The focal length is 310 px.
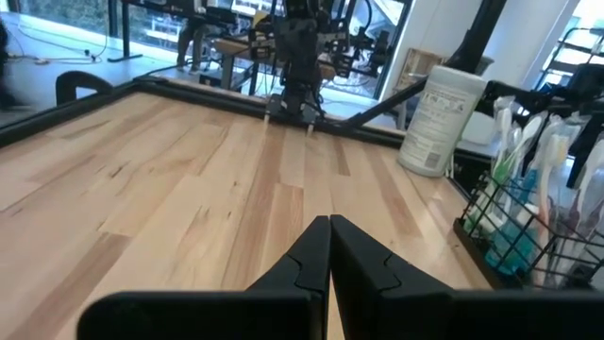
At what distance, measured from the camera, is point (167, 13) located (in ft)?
13.39

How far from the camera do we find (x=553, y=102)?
2.292 feet

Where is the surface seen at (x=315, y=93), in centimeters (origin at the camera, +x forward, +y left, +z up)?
(72.6, -2.8, 19.0)

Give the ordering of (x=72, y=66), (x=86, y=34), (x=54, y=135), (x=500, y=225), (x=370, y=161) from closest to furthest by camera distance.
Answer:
1. (x=500, y=225)
2. (x=54, y=135)
3. (x=370, y=161)
4. (x=72, y=66)
5. (x=86, y=34)

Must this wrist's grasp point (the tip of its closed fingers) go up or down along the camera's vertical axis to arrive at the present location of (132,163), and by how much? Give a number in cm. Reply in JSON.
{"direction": "up", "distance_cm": 3.2}

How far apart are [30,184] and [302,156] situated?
40.2 cm

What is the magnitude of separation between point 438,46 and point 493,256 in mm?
4997

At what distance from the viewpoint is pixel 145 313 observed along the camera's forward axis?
0.113 feet

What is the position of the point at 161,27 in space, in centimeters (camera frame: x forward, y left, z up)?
(429.3, 201.2, 205.4)

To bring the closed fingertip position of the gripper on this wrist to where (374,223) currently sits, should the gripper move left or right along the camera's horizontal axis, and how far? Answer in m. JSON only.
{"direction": "right", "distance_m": 0.091}

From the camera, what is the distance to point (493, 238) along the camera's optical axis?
398 millimetres

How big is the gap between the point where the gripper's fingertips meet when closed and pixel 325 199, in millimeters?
360

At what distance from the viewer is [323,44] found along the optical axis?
0.56 meters

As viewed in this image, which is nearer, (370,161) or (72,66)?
(370,161)

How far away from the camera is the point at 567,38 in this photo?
4.02 meters

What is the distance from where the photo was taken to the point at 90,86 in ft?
1.95

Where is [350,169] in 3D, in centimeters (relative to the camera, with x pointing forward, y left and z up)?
(59.4, -9.0, 0.7)

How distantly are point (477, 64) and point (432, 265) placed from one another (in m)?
0.51

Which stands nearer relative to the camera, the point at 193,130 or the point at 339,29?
the point at 339,29

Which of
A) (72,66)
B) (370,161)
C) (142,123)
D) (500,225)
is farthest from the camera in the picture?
(72,66)

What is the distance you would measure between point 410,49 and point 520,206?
4944 mm

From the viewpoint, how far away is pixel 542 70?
4101 mm

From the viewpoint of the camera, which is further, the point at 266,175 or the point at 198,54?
the point at 198,54

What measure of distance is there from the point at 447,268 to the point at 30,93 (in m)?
3.43

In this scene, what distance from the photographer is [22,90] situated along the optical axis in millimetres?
2612

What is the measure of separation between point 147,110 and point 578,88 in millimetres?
933

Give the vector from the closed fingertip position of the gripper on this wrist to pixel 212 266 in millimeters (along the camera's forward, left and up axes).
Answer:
(193, 101, -74)
